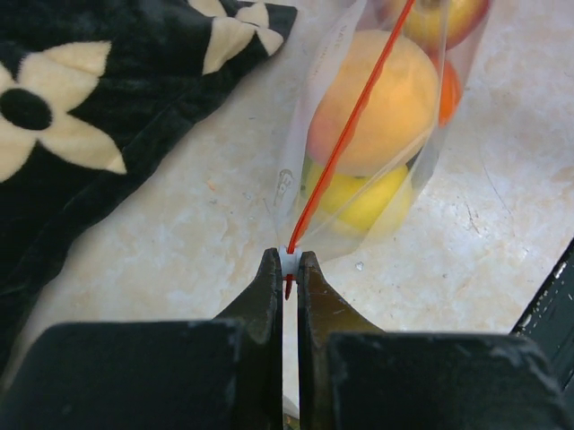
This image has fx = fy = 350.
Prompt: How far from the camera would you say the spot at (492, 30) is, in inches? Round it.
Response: The range from the camera to the spot at (492, 30) is 16 in.

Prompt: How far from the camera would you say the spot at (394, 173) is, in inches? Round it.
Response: The range from the camera to the spot at (394, 173) is 9 in.

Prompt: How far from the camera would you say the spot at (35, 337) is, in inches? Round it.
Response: The range from the camera to the spot at (35, 337) is 15 in.

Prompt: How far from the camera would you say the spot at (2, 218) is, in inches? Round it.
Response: The range from the camera to the spot at (2, 218) is 11 in.

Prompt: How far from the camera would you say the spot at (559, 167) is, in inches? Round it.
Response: The range from the camera to the spot at (559, 167) is 15 in.

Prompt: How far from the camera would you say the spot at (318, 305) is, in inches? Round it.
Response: The range from the camera to the spot at (318, 305) is 3 in.

